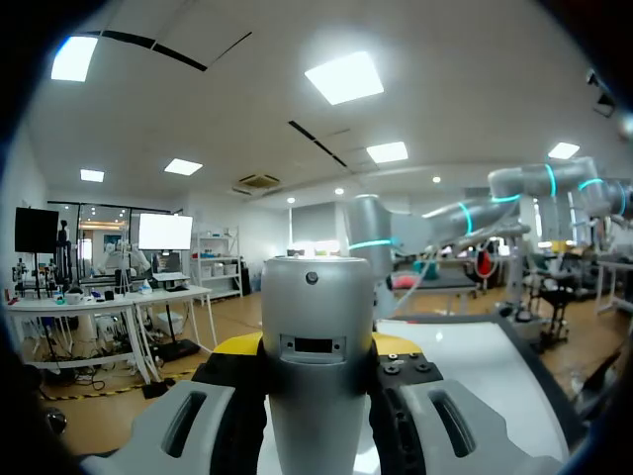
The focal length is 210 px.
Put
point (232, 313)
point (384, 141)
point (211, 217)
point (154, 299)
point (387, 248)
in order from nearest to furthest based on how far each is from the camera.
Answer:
point (387, 248) → point (154, 299) → point (384, 141) → point (232, 313) → point (211, 217)

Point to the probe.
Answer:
(316, 298)

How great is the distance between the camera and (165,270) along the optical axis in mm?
1712

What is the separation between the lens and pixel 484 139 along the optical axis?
2196 millimetres

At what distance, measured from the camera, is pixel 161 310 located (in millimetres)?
2863

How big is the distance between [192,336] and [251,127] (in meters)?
2.812

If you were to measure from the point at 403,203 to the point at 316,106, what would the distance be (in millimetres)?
3527

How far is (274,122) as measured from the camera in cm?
223.9

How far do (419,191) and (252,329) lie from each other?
466.0 centimetres

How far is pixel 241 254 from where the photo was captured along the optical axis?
5198 mm

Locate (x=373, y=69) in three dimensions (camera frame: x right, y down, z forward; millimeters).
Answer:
(459, -1550, 1330)

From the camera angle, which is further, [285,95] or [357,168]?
[357,168]

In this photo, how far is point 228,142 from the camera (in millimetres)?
2529

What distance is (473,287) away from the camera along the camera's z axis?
1.307 m

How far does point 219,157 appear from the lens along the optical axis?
2.930 m

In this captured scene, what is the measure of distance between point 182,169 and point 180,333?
2.736m

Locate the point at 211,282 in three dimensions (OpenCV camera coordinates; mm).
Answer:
(-2574, 879, 4369)

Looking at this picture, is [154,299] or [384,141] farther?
[384,141]
